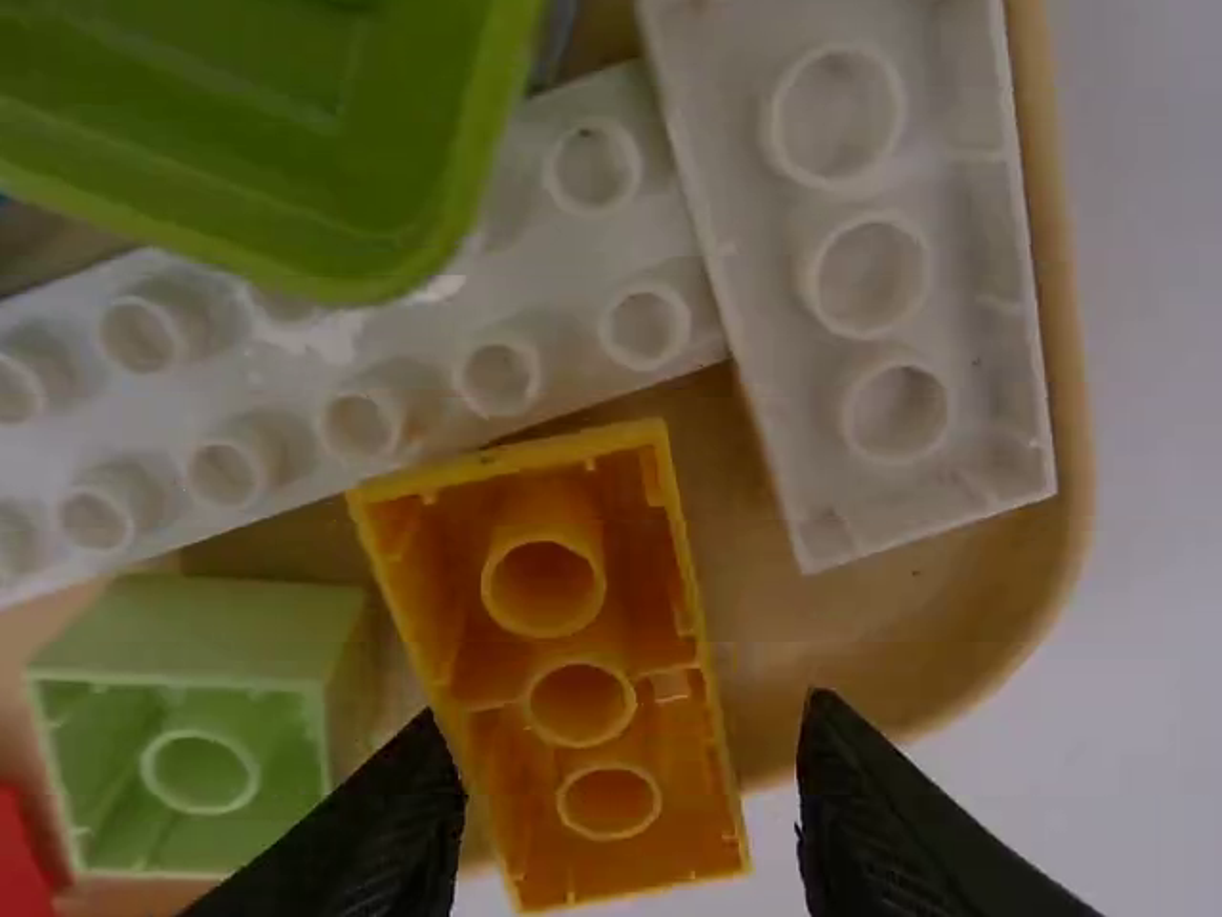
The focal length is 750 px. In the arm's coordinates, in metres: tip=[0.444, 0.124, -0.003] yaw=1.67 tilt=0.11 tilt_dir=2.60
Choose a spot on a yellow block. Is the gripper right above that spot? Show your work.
Yellow block: pixel (659, 746)
Where the gripper would land: (631, 736)
Gap right in the picture ≈ 0.004 m
Gap up in the picture ≈ 0.000 m
Picture right, in the arm's axes = (cos(yaw), sin(yaw)) = (cos(1.67), sin(1.67)) = (-0.099, 0.995)
Picture up, in the arm's axes = (-sin(yaw), cos(yaw)) = (-0.995, -0.099)
Move = gap right × picture right + gap up × picture up = 0.004 × (-0.099, 0.995) + 0.000 × (-0.995, -0.099) = (0.000, 0.004) m
Goal = tip + move = (0.444, 0.124) + (0.000, 0.004) = (0.444, 0.128) m
Length of the move = √(0.000² + 0.004²) = 0.004 m
Lined up (within 0.02 m)? 0.004 < 0.02, so yes
